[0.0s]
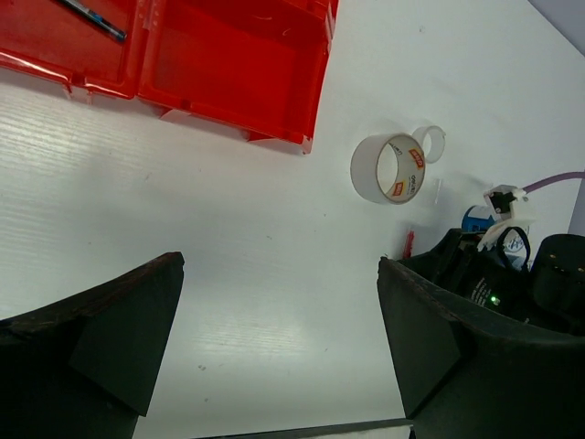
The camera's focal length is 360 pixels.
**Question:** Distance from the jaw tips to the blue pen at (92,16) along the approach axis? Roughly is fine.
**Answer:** Around 23 cm forward.

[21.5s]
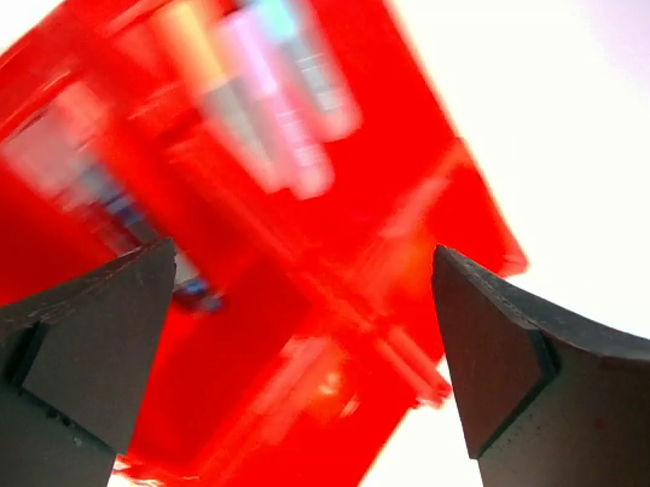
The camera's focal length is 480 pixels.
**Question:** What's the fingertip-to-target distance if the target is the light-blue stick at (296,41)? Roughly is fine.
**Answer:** That's about 17 cm.

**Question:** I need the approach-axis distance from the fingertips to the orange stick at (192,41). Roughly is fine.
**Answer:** Around 13 cm forward.

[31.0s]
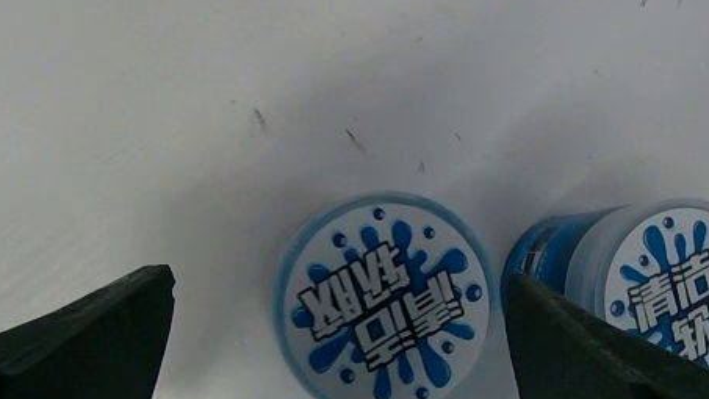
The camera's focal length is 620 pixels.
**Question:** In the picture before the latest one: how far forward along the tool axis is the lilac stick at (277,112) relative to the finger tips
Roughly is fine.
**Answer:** 14 cm more.

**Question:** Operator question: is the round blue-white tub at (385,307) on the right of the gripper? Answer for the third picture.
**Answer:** yes

